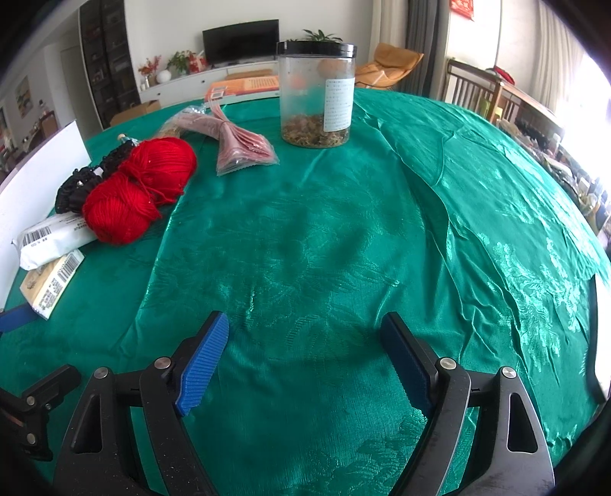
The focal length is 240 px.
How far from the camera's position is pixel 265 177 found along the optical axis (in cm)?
20.3

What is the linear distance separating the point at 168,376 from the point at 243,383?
44mm

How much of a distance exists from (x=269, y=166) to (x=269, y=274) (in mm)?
122

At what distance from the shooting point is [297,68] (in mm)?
175

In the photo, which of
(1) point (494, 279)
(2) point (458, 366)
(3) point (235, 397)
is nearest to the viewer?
(2) point (458, 366)

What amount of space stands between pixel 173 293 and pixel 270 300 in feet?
0.207

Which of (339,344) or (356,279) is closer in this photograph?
(339,344)

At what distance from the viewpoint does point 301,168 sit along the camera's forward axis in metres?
0.211

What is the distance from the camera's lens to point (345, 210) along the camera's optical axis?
6.78 inches

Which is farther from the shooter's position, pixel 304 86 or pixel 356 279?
pixel 304 86

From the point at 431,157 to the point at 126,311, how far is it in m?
0.328

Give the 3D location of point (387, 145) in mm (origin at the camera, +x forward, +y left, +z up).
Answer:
(238, -97, 121)

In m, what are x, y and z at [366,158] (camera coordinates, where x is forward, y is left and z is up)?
(0.223, -0.065, 0.097)

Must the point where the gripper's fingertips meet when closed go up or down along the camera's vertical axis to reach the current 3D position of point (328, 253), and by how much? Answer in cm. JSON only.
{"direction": "up", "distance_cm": 3.5}

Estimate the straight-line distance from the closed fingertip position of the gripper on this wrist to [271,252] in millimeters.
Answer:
46

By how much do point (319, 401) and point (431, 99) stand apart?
0.692m

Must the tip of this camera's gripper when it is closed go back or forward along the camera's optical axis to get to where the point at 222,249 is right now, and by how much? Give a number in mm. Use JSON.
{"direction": "forward", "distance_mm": 22}

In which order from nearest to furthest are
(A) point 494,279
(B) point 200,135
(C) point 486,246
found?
1. (A) point 494,279
2. (C) point 486,246
3. (B) point 200,135

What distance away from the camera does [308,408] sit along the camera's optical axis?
0.091 metres

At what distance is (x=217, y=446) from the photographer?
0.077 metres

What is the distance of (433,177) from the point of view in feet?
0.674

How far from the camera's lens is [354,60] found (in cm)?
17.5

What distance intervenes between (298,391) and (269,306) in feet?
0.159

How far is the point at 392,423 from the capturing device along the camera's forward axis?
8.3 centimetres

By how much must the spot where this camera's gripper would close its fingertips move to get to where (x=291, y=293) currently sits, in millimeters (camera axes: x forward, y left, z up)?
(1, 7, 13)

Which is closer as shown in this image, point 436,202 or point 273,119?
point 436,202

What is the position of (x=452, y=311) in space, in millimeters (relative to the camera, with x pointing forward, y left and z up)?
(117, -89, -35)
